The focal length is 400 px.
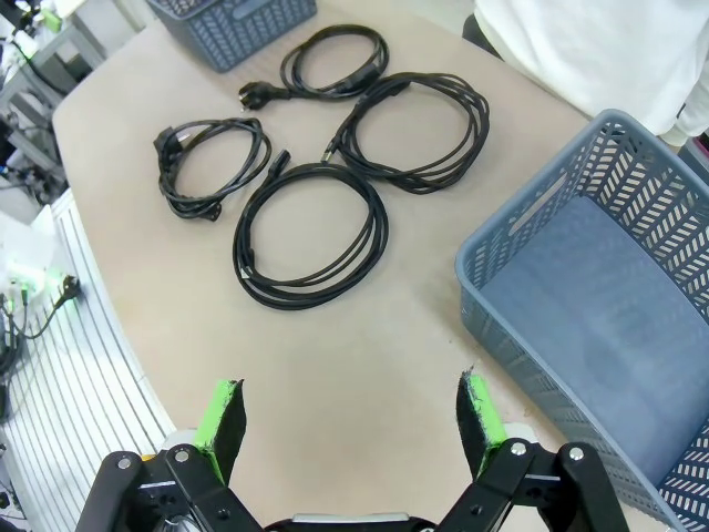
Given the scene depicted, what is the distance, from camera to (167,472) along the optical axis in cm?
8.5

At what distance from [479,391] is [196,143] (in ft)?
1.686

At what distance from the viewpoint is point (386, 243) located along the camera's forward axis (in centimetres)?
39.7

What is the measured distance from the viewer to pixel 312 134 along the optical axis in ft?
1.550

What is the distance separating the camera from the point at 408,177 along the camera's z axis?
1.360 ft

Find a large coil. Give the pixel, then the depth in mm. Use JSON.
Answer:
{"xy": [311, 232], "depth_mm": 426}

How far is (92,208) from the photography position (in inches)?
20.22

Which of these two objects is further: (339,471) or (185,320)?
(185,320)

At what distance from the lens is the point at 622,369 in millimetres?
317

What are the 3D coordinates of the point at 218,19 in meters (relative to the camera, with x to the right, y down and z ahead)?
(-0.192, -0.362, 0.462)

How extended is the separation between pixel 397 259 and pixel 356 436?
0.176 metres

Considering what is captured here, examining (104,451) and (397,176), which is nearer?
(397,176)

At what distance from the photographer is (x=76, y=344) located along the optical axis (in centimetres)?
60.9

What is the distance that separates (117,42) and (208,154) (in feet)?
5.763

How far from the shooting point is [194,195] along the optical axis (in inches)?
18.76

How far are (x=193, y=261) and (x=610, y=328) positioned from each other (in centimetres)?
45.7

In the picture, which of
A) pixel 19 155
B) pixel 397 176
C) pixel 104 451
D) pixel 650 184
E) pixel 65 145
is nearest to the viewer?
pixel 650 184

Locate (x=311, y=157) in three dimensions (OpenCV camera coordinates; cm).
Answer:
(-5.1, -13.9, 46.0)
